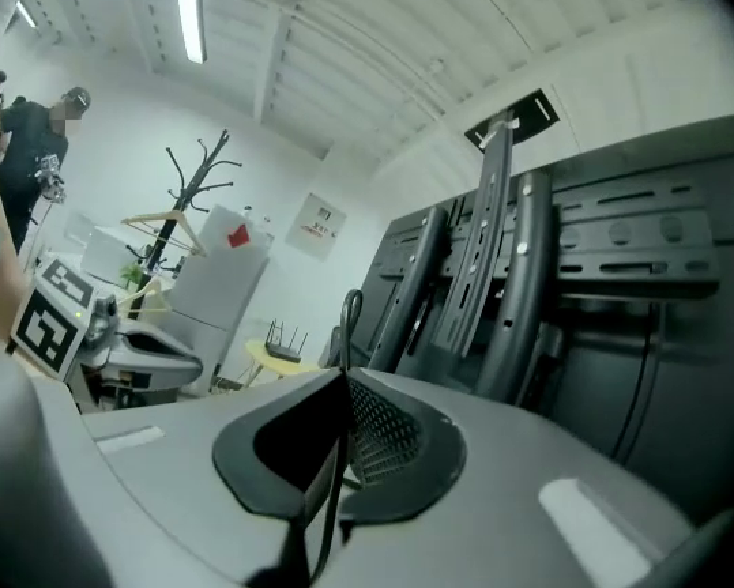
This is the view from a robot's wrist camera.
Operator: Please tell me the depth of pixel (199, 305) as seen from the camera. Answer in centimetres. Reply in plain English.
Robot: The z-distance from the camera to pixel (199, 305) is 122.5 centimetres.
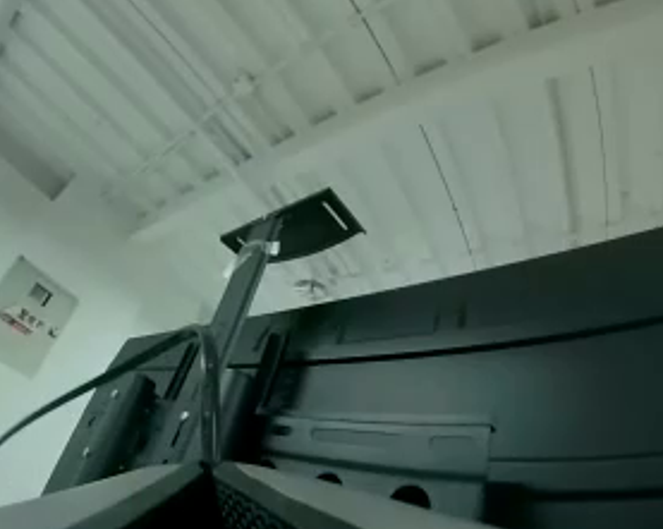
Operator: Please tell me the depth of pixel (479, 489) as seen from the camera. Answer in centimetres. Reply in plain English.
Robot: The z-distance from the camera to pixel (479, 489) is 20.9 centimetres.
